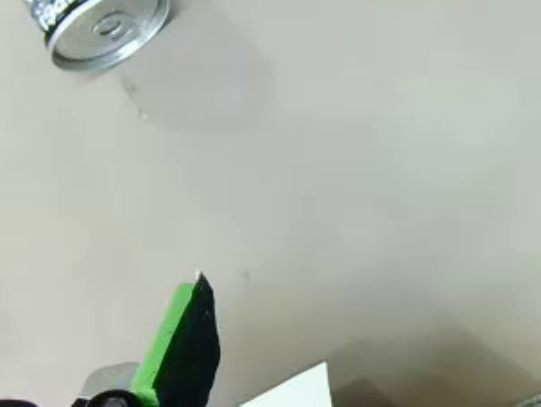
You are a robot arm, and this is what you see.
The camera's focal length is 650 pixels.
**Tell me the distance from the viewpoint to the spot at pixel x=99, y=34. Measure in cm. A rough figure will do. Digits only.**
25

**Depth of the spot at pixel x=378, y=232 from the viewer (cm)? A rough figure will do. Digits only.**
24

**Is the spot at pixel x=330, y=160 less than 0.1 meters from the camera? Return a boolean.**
false

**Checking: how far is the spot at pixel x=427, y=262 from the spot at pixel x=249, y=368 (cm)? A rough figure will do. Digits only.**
8

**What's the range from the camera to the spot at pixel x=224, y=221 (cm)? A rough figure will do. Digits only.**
26

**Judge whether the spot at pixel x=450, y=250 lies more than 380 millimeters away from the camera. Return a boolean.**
false

